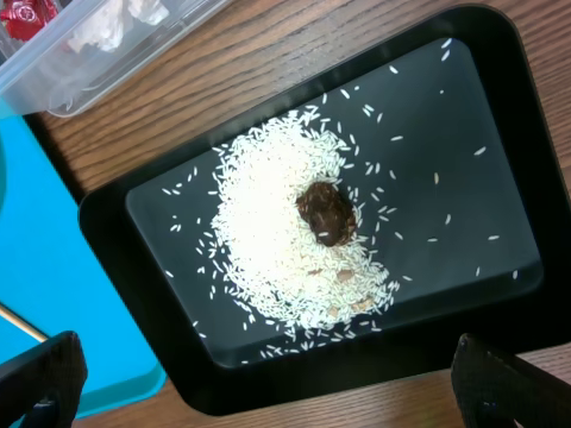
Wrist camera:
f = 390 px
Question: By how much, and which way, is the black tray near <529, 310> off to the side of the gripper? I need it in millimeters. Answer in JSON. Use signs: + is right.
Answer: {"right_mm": 162}

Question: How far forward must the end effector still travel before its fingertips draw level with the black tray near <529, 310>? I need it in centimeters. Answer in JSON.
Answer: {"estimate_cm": 12.0}

